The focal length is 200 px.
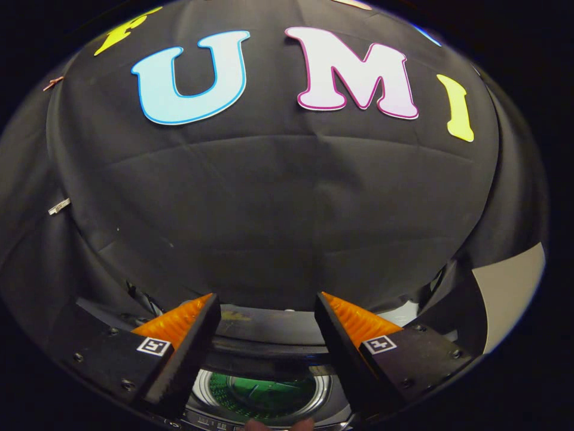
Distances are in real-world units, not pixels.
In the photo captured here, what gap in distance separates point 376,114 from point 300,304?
2.830 feet

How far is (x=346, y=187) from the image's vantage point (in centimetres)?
50.0

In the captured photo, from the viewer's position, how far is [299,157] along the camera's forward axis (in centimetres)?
45.1

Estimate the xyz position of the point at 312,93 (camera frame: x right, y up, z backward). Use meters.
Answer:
(0.066, 0.322, -0.364)

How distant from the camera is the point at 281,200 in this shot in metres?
0.506

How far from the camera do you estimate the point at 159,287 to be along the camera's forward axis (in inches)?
28.20

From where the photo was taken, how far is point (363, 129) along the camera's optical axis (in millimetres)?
418

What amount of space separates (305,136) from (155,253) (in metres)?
0.657

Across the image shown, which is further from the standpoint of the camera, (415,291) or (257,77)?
(415,291)

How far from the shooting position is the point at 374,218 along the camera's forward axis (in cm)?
55.7

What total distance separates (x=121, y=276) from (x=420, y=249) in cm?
133.5

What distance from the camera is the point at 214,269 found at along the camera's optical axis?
0.632 m

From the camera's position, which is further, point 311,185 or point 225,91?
point 311,185

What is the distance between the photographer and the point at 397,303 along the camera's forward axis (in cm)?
96.2

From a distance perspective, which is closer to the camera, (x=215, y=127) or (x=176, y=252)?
(x=215, y=127)

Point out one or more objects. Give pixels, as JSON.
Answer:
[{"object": "pale panel", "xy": [512, 288]}, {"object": "washing machine", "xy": [264, 350]}]

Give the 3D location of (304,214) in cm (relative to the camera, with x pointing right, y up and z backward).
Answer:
(4.8, 0.5, -53.3)

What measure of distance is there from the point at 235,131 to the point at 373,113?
343 millimetres
